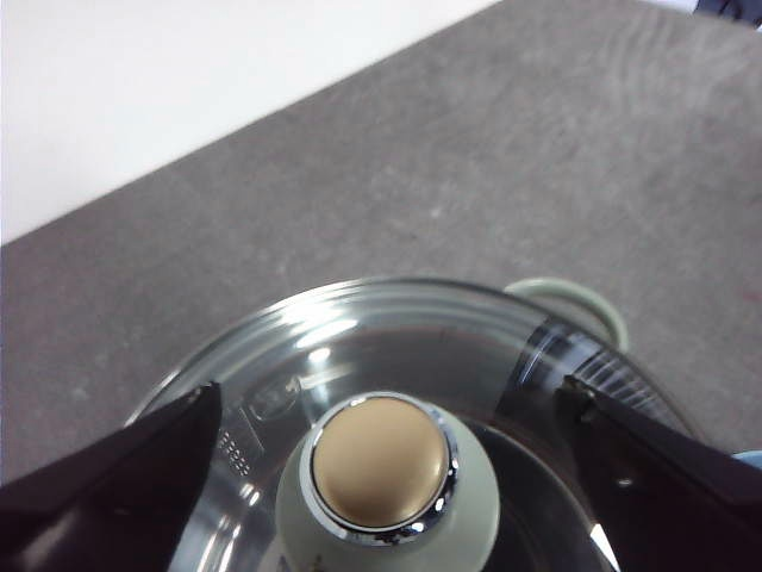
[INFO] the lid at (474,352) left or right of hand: right
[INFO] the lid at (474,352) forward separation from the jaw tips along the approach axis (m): 0.13
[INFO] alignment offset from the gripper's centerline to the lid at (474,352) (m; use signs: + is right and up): 0.04, -0.06
